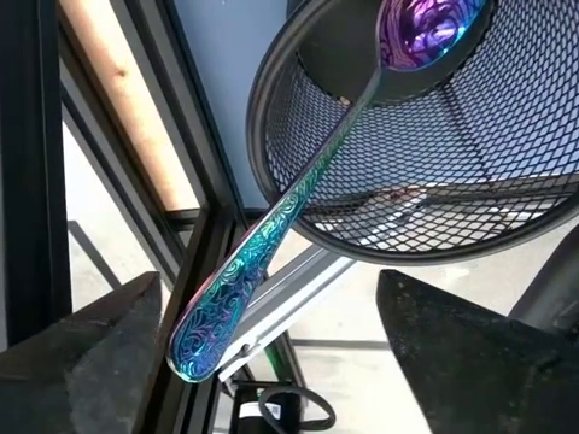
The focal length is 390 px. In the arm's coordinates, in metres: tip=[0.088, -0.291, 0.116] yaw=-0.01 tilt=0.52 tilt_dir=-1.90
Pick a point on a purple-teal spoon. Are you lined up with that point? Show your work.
Purple-teal spoon: pixel (422, 25)
Going straight down, the gripper lands at: (298, 86)
Offset right in the image ≈ 0.044 m
Offset up in the image ≈ 0.035 m
Image right, in the arm's axes = (cos(yaw), sin(yaw)) = (cos(-0.01), sin(-0.01)) = (1.000, -0.010)
Image up, in the arm's axes = (-sin(yaw), cos(yaw)) = (0.010, 1.000)
Move = offset right · image right + offset up · image up = 0.044 · (1.000, -0.010) + 0.035 · (0.010, 1.000) = (0.044, 0.035) m
Target = tip + move = (0.088, -0.291) + (0.044, 0.035) = (0.132, -0.256) m
Distance to move = √(0.044² + 0.035²) = 0.056 m
Lined up (within 0.02 m)? 0.056 ≥ 0.02, so no
